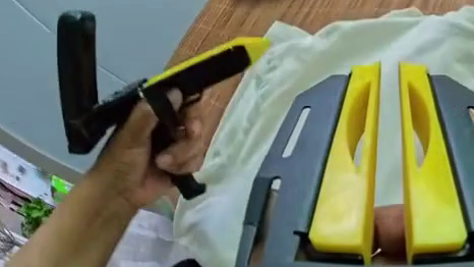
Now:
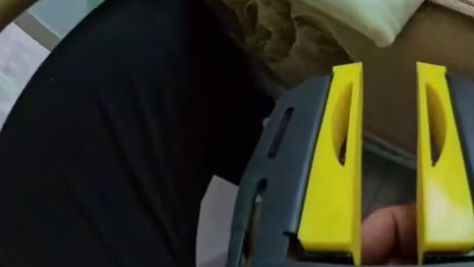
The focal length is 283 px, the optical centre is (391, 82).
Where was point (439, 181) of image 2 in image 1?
moved
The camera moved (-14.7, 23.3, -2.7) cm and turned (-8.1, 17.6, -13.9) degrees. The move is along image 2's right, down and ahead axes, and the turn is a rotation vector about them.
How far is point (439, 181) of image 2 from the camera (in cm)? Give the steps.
Match in image 1: it moved, so can't triangulate
Estimated depth: about 7.2 cm
